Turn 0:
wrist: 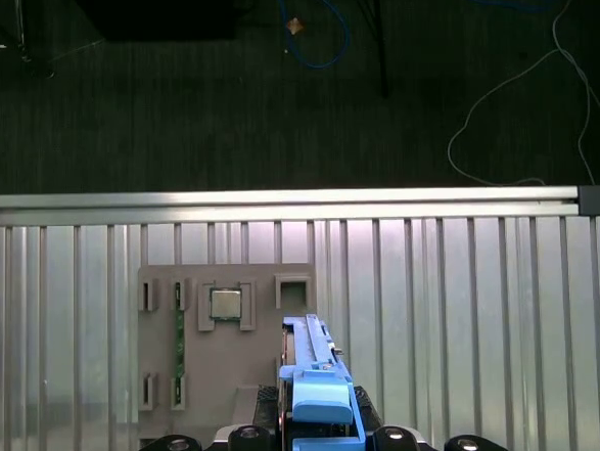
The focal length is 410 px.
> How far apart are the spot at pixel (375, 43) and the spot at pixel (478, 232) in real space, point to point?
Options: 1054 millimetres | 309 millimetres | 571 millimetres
1054 millimetres
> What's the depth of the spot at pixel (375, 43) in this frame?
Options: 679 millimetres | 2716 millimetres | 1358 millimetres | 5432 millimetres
1358 millimetres
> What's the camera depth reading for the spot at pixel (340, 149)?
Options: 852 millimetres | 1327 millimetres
1327 millimetres
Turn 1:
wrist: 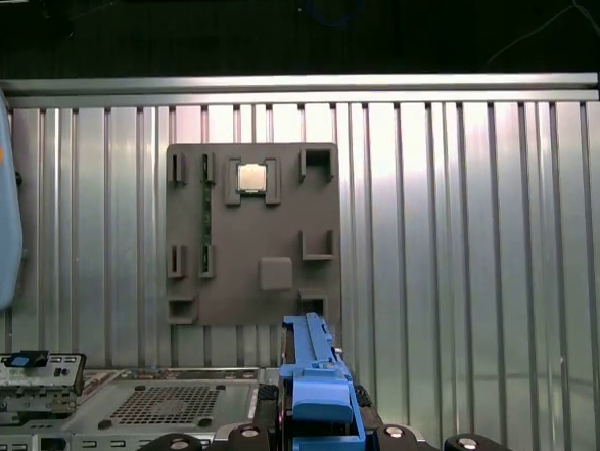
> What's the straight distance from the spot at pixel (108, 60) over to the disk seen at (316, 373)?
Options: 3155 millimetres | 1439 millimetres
1439 millimetres
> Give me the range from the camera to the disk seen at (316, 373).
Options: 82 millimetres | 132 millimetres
132 millimetres
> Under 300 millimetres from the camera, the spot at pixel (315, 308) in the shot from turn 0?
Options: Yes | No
No
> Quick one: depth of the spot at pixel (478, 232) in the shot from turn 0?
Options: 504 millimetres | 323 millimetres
504 millimetres
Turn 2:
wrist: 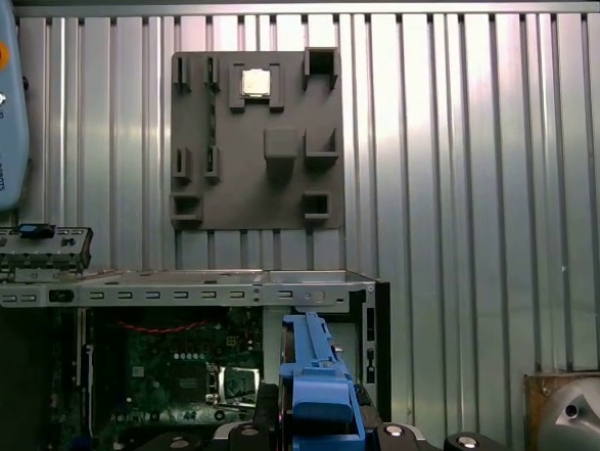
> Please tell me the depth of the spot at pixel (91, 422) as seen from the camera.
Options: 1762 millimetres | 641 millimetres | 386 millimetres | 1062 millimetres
386 millimetres
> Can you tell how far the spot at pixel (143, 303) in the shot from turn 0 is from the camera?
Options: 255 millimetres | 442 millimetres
442 millimetres
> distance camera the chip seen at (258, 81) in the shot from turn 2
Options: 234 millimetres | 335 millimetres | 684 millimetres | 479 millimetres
479 millimetres
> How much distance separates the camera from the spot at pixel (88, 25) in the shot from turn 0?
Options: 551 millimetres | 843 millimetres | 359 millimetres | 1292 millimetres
1292 millimetres
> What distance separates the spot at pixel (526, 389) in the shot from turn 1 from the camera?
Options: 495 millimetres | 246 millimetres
495 millimetres
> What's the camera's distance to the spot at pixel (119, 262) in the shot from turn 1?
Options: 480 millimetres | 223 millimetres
480 millimetres
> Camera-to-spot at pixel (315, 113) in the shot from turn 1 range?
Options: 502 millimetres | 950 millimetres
502 millimetres
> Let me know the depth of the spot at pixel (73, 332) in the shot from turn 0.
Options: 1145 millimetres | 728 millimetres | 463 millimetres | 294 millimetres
463 millimetres
